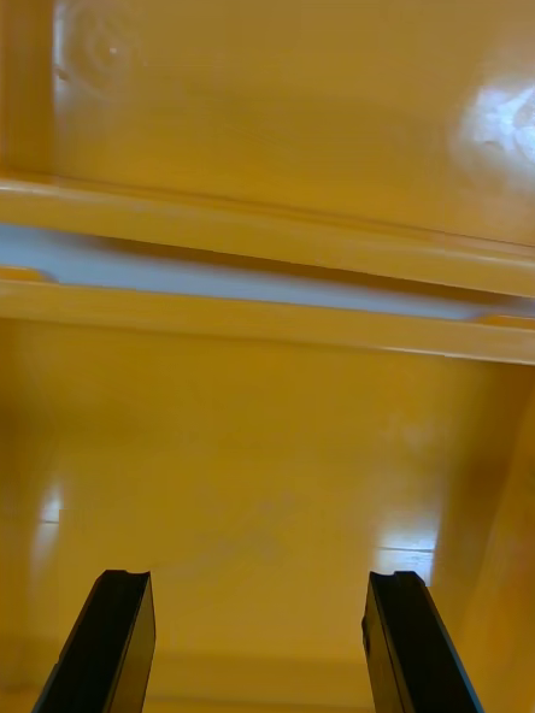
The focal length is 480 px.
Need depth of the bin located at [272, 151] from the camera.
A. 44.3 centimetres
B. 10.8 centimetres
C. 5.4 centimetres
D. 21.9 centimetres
D

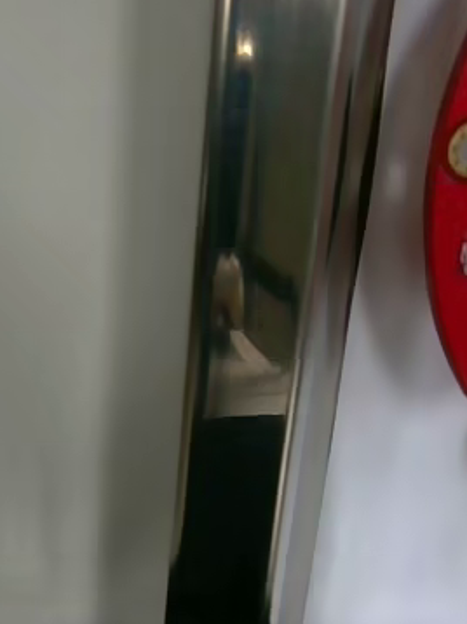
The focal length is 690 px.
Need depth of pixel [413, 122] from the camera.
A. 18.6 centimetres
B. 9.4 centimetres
B

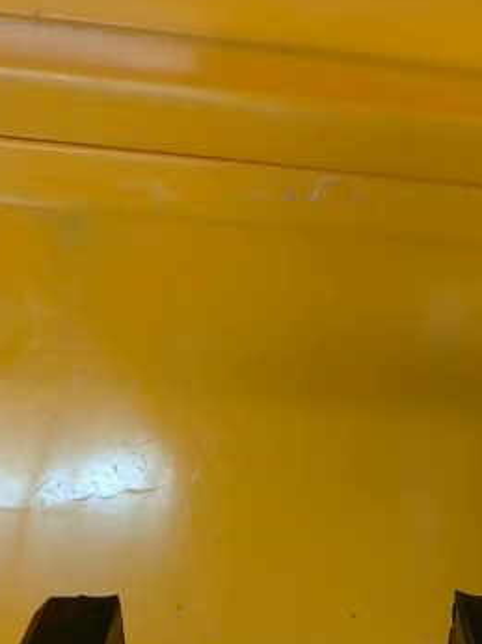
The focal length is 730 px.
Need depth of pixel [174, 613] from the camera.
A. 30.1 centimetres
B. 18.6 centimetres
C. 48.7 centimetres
A

